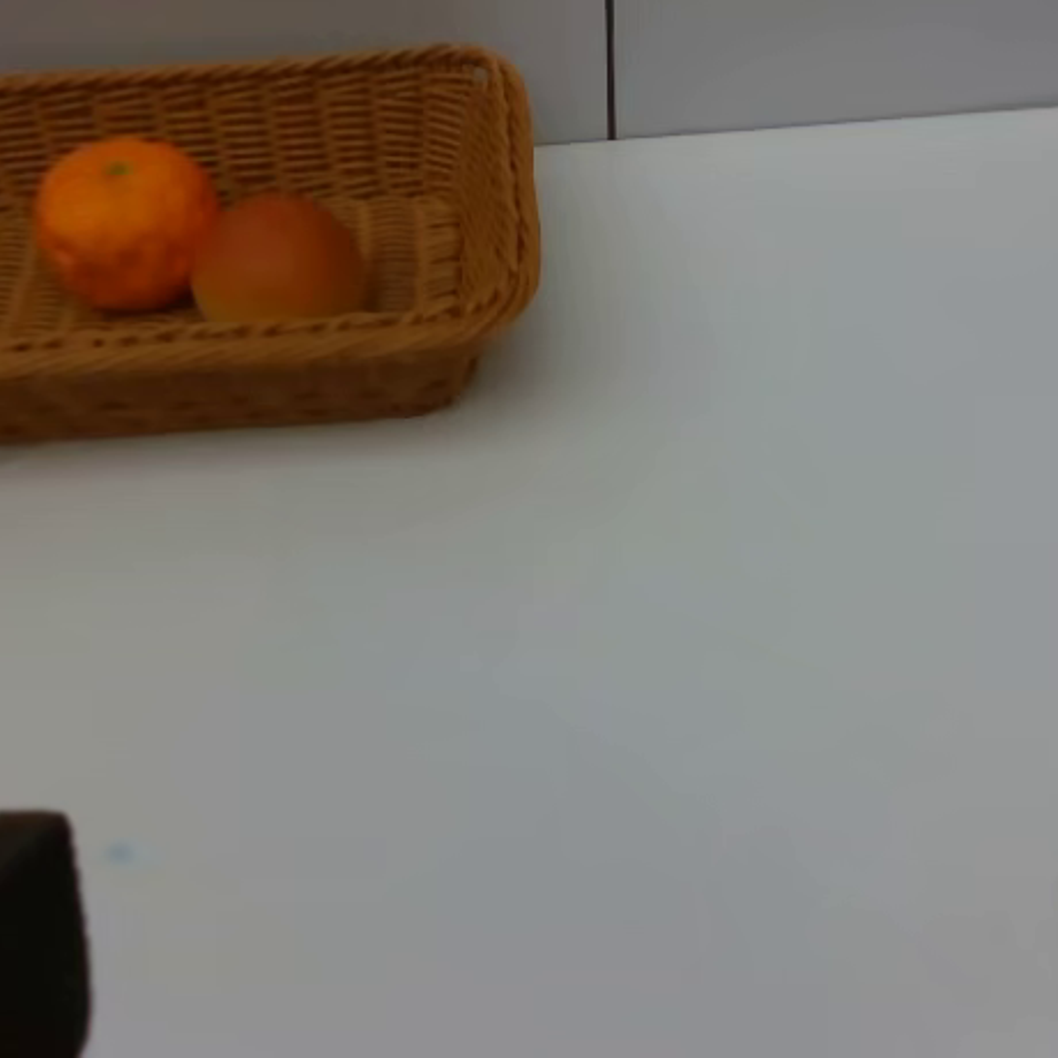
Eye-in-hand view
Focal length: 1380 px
Would the reddish-orange fruit at (127, 205) make it through a 10 cm-wide passage? (yes/no)
=> yes
How far is the reddish-orange fruit at (127, 205) from me, looking through this camera, in cm? Number only.
=> 55.0
